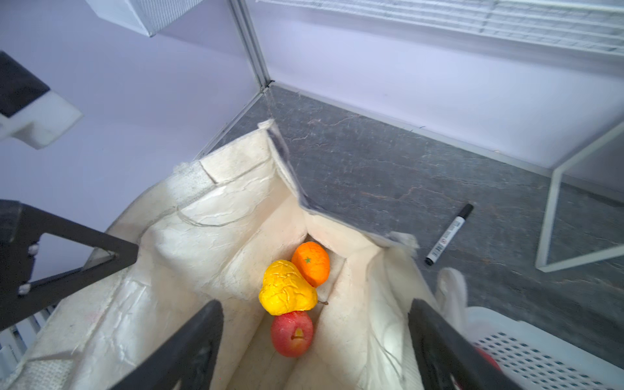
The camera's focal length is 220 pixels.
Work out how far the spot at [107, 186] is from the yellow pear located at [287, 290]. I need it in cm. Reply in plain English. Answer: From the spot at [107, 186] to the yellow pear located at [287, 290] it is 46.4cm.
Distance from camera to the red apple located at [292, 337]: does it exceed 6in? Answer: Yes.
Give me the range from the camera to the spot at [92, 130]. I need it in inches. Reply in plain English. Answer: In this image, the depth of the spot at [92, 130] is roughly 16.4in.
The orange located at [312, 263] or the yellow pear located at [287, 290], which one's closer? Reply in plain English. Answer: Measured from the camera, the closer of the yellow pear located at [287, 290] and the orange located at [312, 263] is the yellow pear.
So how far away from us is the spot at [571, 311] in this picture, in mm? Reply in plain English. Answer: The estimated depth of the spot at [571, 311] from the camera is 320mm.
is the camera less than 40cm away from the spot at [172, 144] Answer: No.
